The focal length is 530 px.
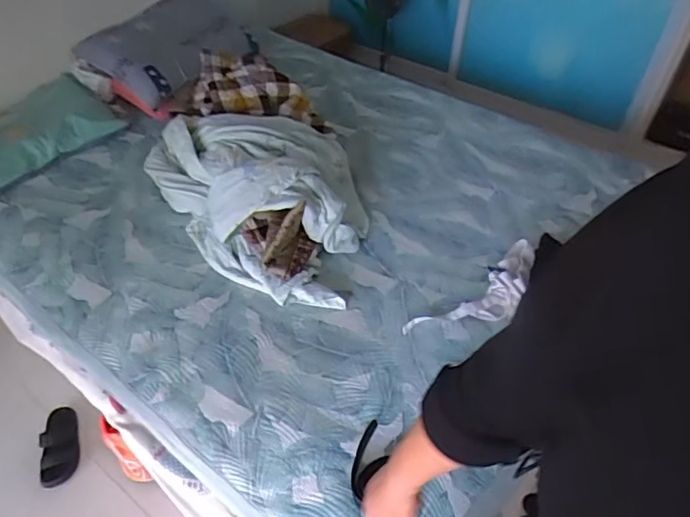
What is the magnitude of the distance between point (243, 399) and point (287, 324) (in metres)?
0.253

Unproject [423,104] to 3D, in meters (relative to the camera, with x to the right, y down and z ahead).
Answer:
(0.306, -0.602, 2.151)

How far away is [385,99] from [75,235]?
4.104 ft

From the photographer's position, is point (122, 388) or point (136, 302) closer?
point (122, 388)

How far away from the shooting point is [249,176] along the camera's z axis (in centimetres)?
143.3

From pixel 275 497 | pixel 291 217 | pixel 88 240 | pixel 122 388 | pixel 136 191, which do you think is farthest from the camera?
pixel 136 191

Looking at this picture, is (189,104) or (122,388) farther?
(189,104)

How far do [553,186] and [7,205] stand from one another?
1793 mm

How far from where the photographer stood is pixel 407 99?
2167mm

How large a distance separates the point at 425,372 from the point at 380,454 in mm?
233

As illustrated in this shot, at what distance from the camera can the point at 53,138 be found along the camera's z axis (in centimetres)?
179.5

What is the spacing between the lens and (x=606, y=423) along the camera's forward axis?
0.992ft

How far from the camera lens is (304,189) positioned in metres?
1.480

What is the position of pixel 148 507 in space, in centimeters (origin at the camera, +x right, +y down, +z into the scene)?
(-53.4, 67.9, 138.6)

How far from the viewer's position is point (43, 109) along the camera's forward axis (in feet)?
5.990

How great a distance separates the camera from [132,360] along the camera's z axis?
128.6 centimetres

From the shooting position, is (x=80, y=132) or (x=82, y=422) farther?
(x=80, y=132)

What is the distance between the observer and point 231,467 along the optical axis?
110.5 centimetres

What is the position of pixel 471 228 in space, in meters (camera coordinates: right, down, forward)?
(0.392, -0.092, 1.691)

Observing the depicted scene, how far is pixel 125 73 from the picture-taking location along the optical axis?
1920 millimetres

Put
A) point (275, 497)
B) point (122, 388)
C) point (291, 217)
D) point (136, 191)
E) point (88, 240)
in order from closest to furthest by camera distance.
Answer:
point (275, 497) < point (122, 388) < point (291, 217) < point (88, 240) < point (136, 191)

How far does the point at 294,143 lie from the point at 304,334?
59.2cm

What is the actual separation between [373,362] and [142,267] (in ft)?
2.377
